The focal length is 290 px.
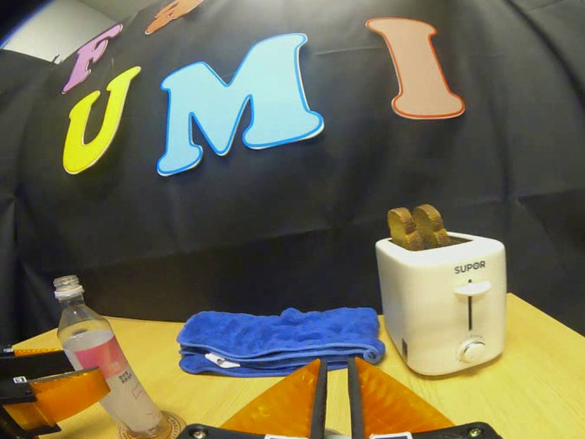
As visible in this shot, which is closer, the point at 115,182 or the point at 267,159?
the point at 267,159

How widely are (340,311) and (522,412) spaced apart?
1.141ft

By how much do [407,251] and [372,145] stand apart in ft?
0.843

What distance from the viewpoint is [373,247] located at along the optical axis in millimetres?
462

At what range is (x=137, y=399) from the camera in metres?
0.174

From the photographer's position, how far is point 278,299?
0.493 m

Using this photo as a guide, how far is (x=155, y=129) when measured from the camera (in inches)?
20.98

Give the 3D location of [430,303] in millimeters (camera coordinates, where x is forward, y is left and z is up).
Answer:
(232, -132, -91)

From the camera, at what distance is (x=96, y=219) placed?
56.3 cm

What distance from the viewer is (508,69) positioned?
15.25 inches

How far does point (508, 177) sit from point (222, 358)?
2.025 feet

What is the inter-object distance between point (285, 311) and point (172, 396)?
0.253 metres

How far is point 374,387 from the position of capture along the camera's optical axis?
0.098 meters

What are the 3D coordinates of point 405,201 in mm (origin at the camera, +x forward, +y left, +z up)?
(457, -196, 38)

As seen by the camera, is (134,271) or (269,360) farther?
(134,271)

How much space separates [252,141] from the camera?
48.5 cm

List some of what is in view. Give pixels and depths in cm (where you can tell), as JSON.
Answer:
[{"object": "bottle", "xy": [112, 374]}, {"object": "folded blue towel", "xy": [281, 341], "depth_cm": 35.0}, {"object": "white toaster", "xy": [444, 304], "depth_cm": 22.6}]

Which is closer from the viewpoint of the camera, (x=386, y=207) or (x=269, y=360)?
(x=269, y=360)
